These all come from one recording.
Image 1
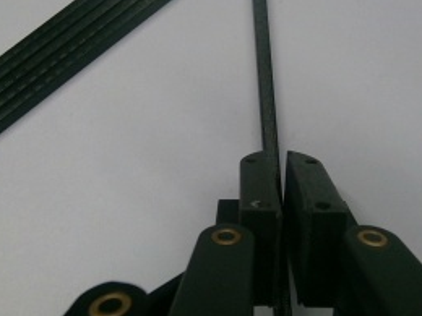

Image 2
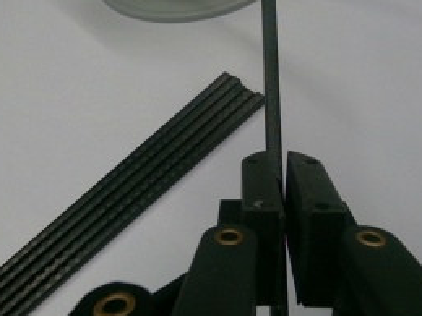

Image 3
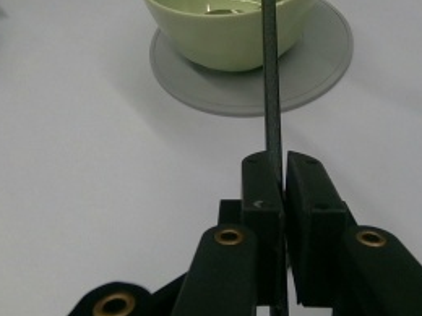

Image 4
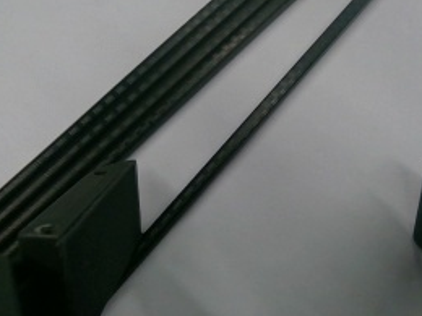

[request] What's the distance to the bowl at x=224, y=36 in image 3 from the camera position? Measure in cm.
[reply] Somewhere near 20.4 centimeters.
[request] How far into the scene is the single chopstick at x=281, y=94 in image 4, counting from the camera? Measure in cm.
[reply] It's roughly 12.1 centimeters from the lens.
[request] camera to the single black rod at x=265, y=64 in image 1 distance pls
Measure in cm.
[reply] I'd say 13.6 centimeters.
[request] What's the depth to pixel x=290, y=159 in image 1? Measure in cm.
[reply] It's about 9.3 centimeters away.
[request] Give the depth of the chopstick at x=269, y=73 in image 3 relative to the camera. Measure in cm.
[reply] Maybe 12.3 centimeters.
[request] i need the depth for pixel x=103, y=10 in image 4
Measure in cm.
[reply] Around 13.7 centimeters.
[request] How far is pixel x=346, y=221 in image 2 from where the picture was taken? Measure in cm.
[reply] That's 7.0 centimeters.
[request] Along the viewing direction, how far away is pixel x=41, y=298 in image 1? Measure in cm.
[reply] About 11.4 centimeters from the camera.
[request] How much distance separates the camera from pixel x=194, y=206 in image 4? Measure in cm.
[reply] 10.9 centimeters.
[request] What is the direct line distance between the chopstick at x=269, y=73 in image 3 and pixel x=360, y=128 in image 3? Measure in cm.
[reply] roughly 12.6 centimeters
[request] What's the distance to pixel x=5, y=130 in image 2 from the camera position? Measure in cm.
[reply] Roughly 22.1 centimeters from the viewpoint.
